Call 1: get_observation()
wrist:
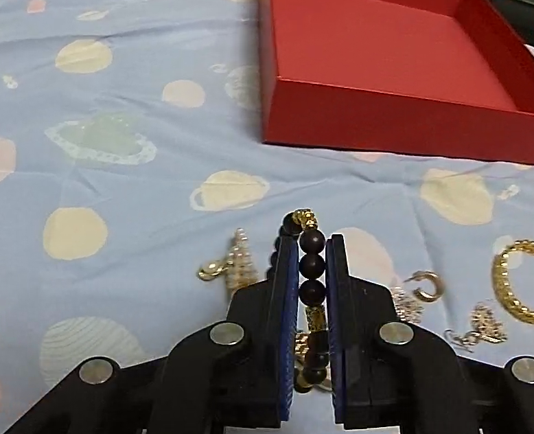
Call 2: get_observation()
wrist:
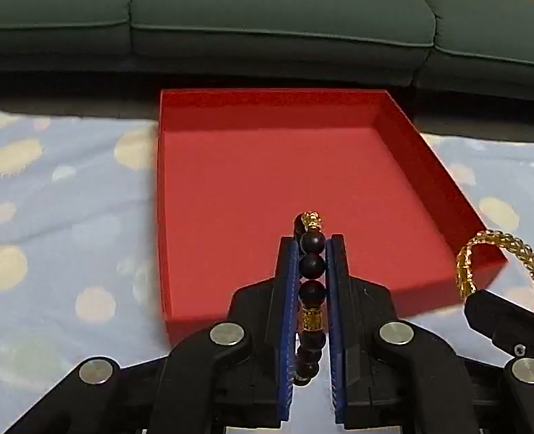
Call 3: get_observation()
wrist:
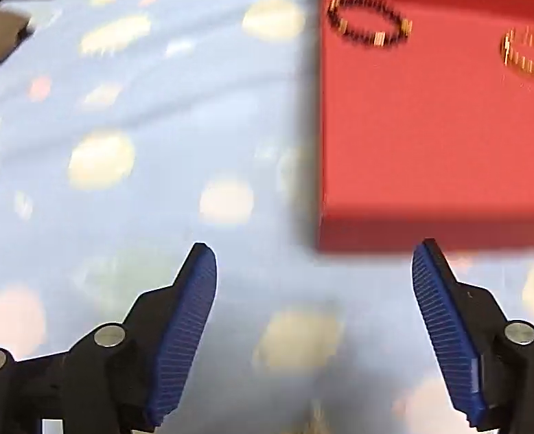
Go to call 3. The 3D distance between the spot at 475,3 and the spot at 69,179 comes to 349 millimetres.
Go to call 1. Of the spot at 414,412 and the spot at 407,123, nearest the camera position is the spot at 414,412.
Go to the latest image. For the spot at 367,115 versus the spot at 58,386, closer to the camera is the spot at 58,386.
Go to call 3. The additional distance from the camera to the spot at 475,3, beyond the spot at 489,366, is 232 millimetres.
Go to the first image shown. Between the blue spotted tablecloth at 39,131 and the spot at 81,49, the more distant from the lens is the spot at 81,49.
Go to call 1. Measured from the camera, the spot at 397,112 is 233 millimetres away.
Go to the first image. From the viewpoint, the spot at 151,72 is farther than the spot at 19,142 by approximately 56 millimetres.
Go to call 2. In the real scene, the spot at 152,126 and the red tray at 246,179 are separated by 120 millimetres, point to point.
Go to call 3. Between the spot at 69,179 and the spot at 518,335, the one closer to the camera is the spot at 518,335.
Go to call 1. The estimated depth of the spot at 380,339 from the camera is 73 millimetres.
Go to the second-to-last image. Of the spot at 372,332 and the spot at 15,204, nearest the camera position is the spot at 372,332.
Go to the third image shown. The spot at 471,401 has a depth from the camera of 68 millimetres.
